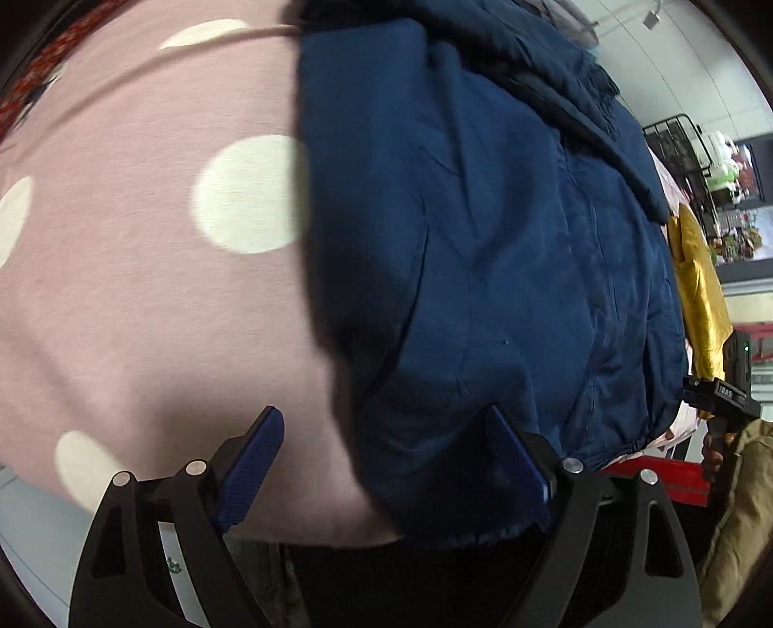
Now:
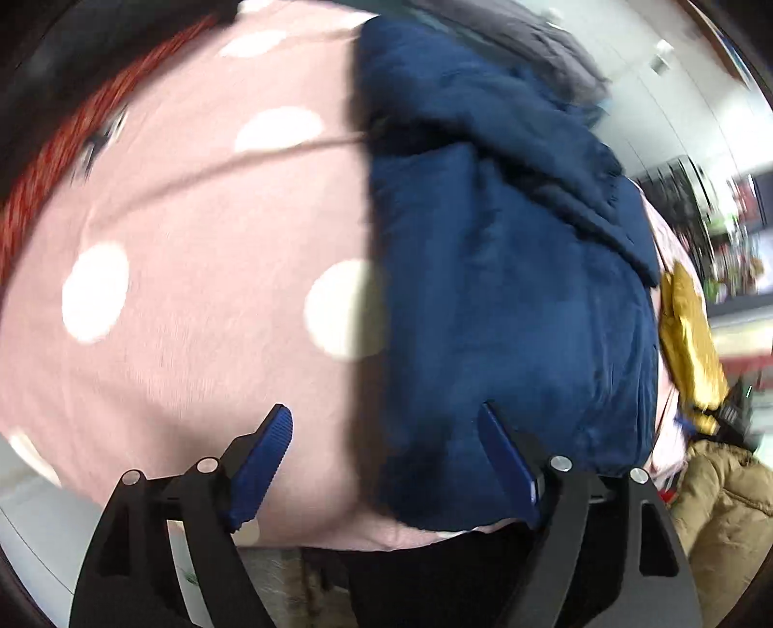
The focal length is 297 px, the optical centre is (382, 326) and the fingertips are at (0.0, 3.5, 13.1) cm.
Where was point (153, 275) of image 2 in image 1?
[57, 193]
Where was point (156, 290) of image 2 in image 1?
[56, 204]
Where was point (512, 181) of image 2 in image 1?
[477, 68]
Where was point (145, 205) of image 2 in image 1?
[61, 128]
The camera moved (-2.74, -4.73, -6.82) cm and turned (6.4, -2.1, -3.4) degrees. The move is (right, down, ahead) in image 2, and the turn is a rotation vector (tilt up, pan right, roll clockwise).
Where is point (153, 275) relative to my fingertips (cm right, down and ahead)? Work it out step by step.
Match in image 1: (57, 193)
Lens distortion: too large to triangulate
Estimated depth ≈ 16.0 cm
Right of the camera ≈ -16.0 cm
Down from the camera ≈ -3.6 cm
Offset = (right, down, depth) - fingertips = (-16.0, -3.6, 16.0) - (0.0, 3.5, 13.1) = (-16.0, -7.1, 2.9) cm
Between the fingers? no
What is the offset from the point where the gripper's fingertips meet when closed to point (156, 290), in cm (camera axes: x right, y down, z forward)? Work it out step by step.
Match in image 1: (56, 204)
Lens distortion: too large to triangulate
Estimated depth ≈ 16.0 cm
Right of the camera ≈ -15.5 cm
Down from the camera ≈ -2.5 cm
Offset = (right, down, depth) - fingertips = (-15.5, -2.5, 16.0) - (0.0, 3.5, 13.1) = (-15.5, -6.0, 2.9) cm
Between the fingers? no
